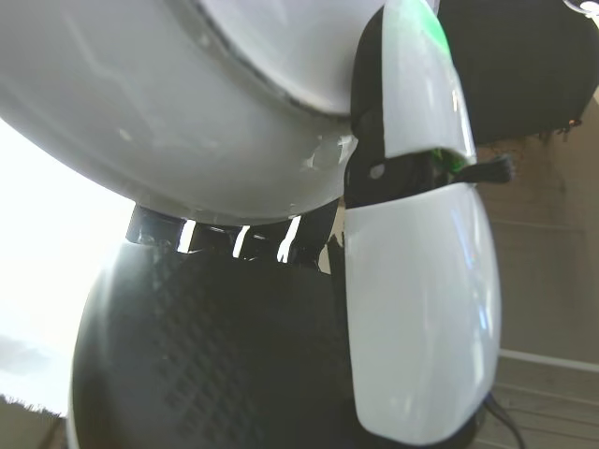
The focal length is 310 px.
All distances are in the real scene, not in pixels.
1. What is the distance between the point at (542, 36) and the point at (502, 96), measured point to point? Tell me briefly.
The distance is about 7.2 inches.
2. The point at (519, 94) or the point at (542, 36), farther from camera? Tell me briefly.
The point at (519, 94) is further.
3. Give the depth of the point at (520, 14) relative to the camera. Tell me briefly.
31.8 inches or so.
4. What distance separates the point at (476, 60) from the camera? Tell me briefly.
Somewhere near 35.4 inches.
